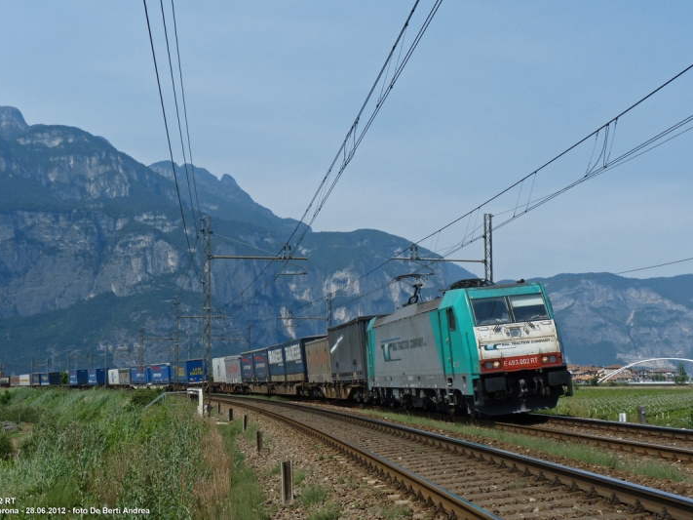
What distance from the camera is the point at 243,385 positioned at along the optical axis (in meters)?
63.1

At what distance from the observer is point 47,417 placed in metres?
24.5

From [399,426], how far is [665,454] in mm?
7279

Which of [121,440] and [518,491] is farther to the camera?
[121,440]

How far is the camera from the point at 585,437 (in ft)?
46.2

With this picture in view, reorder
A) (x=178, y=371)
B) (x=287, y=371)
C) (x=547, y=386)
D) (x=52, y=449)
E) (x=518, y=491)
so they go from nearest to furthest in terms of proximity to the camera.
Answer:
(x=518, y=491)
(x=52, y=449)
(x=547, y=386)
(x=287, y=371)
(x=178, y=371)

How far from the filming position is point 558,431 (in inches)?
598

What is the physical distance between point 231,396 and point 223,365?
16.2 meters

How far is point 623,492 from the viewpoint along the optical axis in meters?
8.40

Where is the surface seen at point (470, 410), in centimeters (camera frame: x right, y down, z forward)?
(331, 402, 1890)

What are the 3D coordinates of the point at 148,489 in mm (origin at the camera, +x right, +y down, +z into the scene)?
(-2962, 3432, 10608)

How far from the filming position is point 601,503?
8.41m

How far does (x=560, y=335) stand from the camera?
18.1m

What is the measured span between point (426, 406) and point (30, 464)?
13690 millimetres

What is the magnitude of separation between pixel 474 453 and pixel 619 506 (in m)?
4.65

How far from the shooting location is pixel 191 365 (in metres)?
73.1

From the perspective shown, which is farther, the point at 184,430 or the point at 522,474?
the point at 184,430

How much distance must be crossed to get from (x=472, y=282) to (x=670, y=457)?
8.76 m

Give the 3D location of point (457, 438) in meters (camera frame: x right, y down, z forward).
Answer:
(2.47, 3.97, 15.70)

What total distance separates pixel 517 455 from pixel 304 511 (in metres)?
3.53

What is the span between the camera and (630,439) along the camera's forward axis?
14.5m

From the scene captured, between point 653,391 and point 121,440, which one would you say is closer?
point 121,440

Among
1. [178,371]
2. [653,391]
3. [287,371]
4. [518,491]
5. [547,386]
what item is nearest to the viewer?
[518,491]
